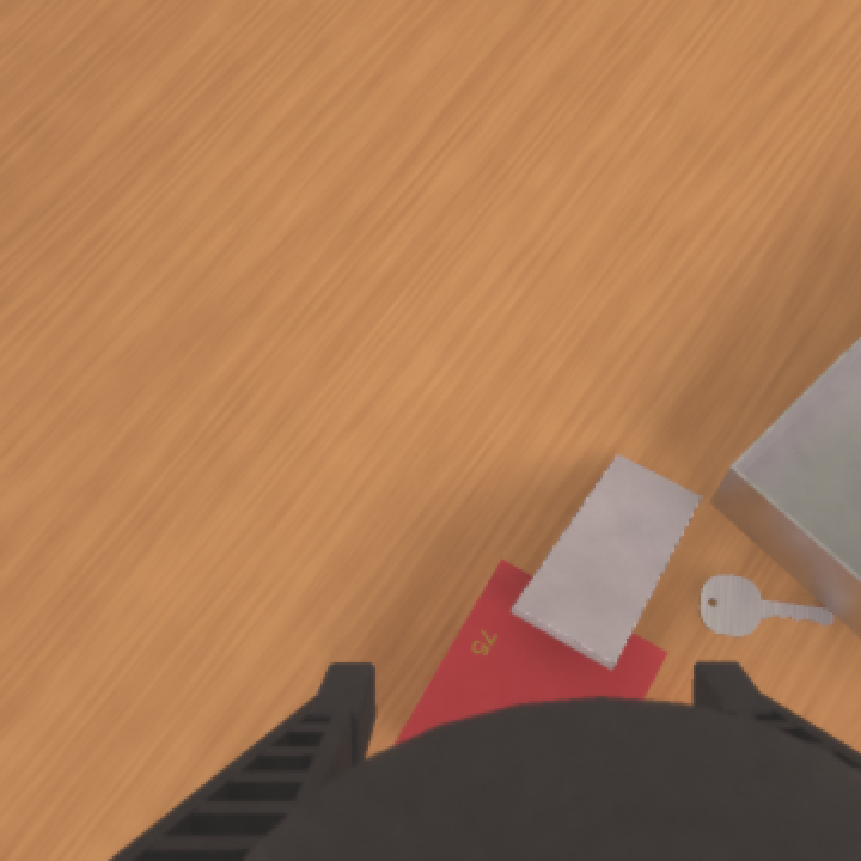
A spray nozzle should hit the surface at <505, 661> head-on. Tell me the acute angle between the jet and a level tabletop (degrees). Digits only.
90

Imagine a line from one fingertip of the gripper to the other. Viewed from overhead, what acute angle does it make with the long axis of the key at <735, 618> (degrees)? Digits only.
9

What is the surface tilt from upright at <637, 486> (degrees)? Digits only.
58

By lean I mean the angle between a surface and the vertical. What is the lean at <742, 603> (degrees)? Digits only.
90

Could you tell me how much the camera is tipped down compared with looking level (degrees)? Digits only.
68

